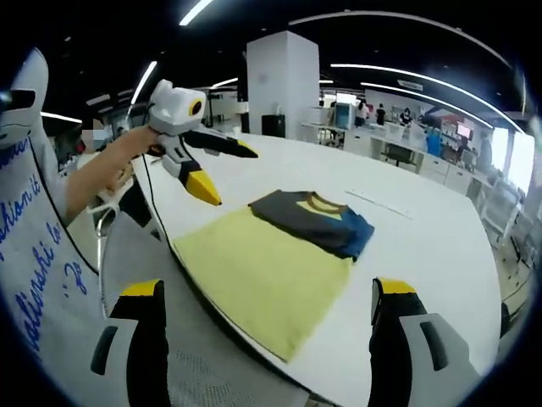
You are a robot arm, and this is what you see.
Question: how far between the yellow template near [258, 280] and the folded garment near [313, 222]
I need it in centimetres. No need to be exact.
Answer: Around 22 cm

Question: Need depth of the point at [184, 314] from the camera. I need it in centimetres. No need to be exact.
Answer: Around 26 cm

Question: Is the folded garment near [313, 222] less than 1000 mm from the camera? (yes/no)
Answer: Yes

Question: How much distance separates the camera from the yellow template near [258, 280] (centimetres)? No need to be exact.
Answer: Around 32 cm

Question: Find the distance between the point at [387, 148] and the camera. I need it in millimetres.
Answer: Around 2644 mm

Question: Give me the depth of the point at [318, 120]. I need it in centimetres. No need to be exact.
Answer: Around 252 cm

